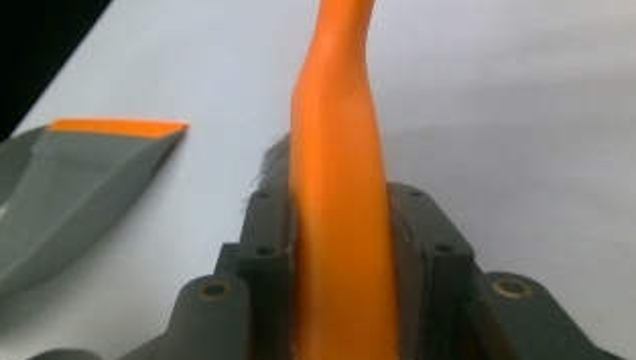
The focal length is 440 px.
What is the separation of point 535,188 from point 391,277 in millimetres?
77

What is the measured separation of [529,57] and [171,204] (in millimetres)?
173

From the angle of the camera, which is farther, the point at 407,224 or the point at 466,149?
the point at 466,149

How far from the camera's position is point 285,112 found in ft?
0.720

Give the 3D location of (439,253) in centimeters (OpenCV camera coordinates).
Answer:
(2.0, 1.2, 7.2)

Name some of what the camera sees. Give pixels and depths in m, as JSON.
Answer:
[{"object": "orange handle", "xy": [338, 232], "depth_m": 0.084}]

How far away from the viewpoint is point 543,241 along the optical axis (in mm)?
128

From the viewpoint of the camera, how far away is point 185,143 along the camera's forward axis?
0.249m

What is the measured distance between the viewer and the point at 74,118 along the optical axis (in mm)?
341

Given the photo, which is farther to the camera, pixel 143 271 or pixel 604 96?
pixel 143 271

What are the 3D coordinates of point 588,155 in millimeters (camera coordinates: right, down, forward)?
(81, -7, 136)

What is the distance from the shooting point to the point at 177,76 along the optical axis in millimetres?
302

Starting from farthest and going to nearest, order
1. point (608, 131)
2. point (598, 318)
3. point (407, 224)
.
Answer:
1. point (608, 131)
2. point (598, 318)
3. point (407, 224)

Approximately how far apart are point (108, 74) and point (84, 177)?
12.7 cm

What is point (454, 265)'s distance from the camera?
72 mm

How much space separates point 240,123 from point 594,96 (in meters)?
0.156

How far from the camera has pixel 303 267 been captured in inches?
3.24

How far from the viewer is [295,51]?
0.806 feet
